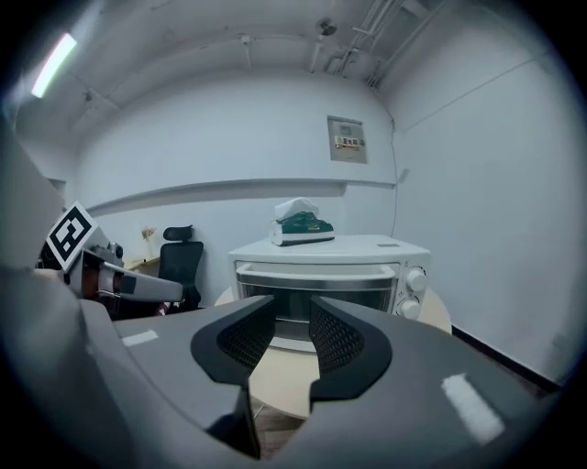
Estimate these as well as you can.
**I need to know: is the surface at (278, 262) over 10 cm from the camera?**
yes

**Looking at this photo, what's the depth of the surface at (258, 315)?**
8.4 cm

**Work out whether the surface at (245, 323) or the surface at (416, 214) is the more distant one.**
the surface at (416, 214)

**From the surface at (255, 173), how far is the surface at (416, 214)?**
166.9 cm

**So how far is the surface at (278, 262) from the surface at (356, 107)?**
201.6 cm

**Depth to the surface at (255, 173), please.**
118.3 cm

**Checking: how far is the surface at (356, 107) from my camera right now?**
127.1 cm

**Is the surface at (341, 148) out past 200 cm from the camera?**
no

